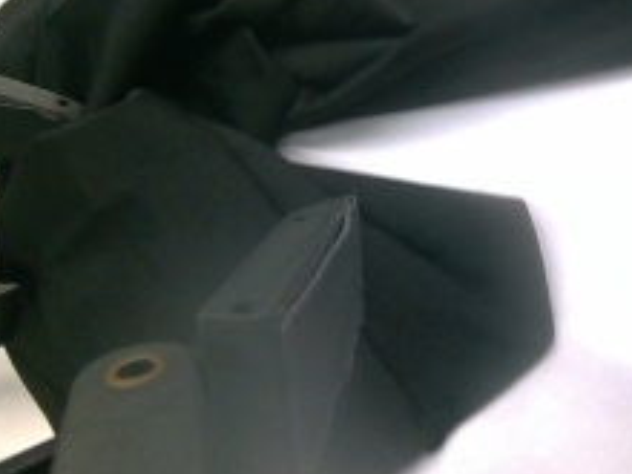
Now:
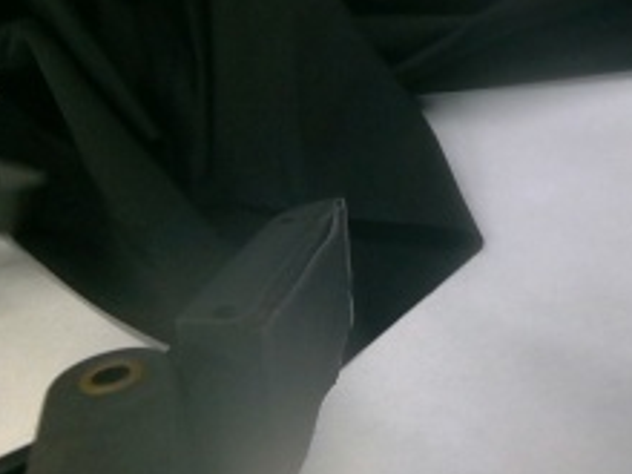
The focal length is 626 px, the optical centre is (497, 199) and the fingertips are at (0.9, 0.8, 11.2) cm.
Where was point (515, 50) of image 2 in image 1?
[450, 67]
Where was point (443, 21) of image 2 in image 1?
[375, 44]
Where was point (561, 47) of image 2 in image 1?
[496, 61]
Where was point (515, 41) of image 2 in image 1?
[449, 59]
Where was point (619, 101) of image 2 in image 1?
[555, 110]
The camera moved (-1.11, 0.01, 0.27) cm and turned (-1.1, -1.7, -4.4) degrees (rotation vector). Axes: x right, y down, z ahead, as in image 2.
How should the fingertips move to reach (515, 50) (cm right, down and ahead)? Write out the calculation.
Same point in image 1: (450, 67)
Lens distortion: small
Corrected for the turn = (450, 67) rotated by (1.1, 1.7, 4.4) degrees = (479, 52)
Disparity in x = 479 - 515 = -36 px
Pixels from centre = 479 - 497 = -18 px
Depth = (focal length * move right - pixels from centre * move ahead) / disparity = (626 * (-1.11) - (-18) * 0.27) / (-36) = (-694.86 - (-4.86)) / (-36) = -690 / (-36) = 19.2 cm
Right of the camera = (x - centre x) * depth / focal length = (515 - 497) * 19.2 / 626 = 0.6 cm
Down from the camera = (y - centre y) * depth / focal length = (50 - 199) * 19.2 / 626 = -4.6 cm
From the fingertips = (right, down, depth) - fingertips = (0.6, -4.6, 19.2) - (0.9, 0.8, 11.2) = (-0.3, -5.4, 8.0) cm
Between the fingers? no
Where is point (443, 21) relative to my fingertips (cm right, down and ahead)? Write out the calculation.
Same point in image 1: (375, 44)
Lens distortion: small
Corrected for the turn = (375, 44) rotated by (1.1, 1.7, 4.4) degrees = (406, 24)
Disparity in x = 406 - 443 = -37 px
Pixels from centre = 406 - 497 = -91 px
Depth = (focal length * move right - pixels from centre * move ahead) / disparity = (626 * (-1.11) - (-91) * 0.27) / (-37) = (-694.86 - (-24.57)) / (-37) = -670.29 / (-37) = 18.1 cm
Right of the camera = (x - centre x) * depth / focal length = (443 - 497) * 18.1 / 626 = -1.6 cm
Down from the camera = (y - centre y) * depth / focal length = (21 - 199) * 18.1 / 626 = -5.1 cm
From the fingertips = (right, down, depth) - fingertips = (-1.6, -5.1, 18.1) - (0.9, 0.8, 11.2) = (-2.5, -5.9, 6.9) cm
Between the fingers? no
